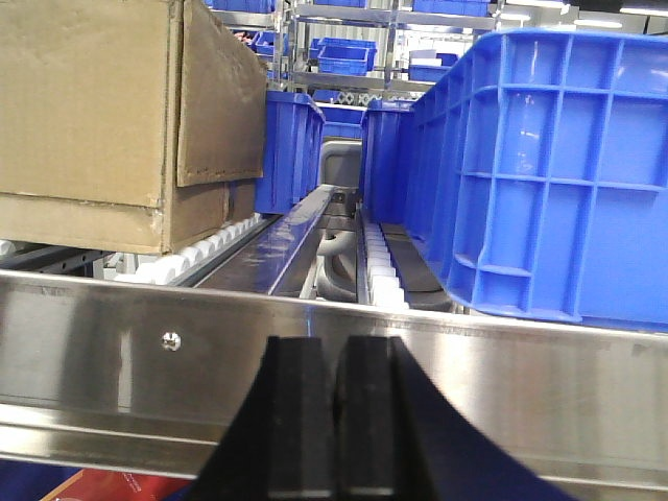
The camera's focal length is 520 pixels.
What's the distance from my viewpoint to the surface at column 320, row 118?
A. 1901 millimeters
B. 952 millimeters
B. 952 millimeters
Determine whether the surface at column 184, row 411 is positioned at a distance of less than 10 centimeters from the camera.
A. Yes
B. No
B. No
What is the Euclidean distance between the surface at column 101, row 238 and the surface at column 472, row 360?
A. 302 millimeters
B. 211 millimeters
A. 302 millimeters
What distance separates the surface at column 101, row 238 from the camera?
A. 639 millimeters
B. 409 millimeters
B. 409 millimeters
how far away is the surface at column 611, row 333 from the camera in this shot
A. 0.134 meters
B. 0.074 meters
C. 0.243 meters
C. 0.243 meters
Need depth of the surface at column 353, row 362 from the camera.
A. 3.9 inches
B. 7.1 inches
A. 3.9 inches
